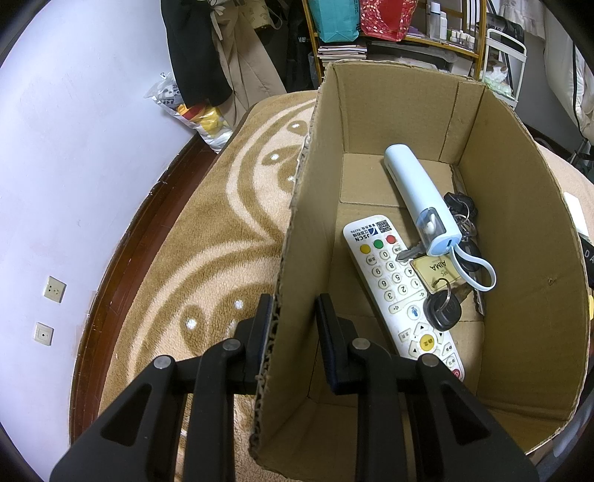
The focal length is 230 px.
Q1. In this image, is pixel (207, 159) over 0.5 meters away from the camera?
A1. yep

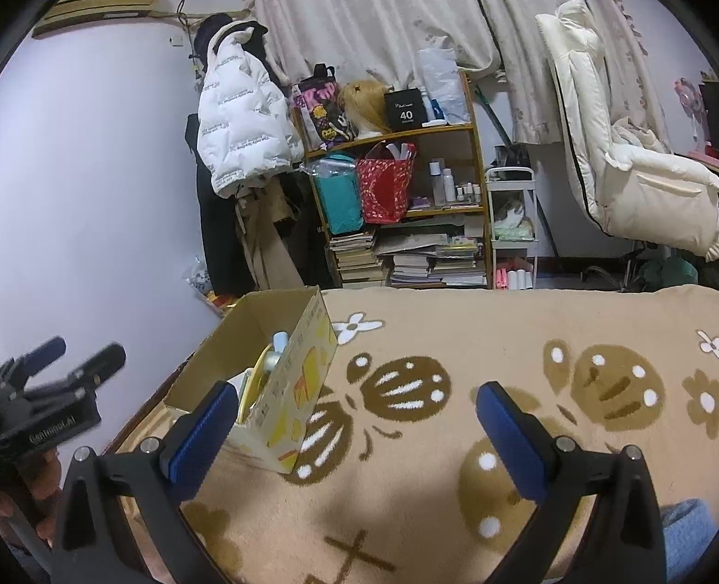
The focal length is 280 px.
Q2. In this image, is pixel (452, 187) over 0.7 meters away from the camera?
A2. yep

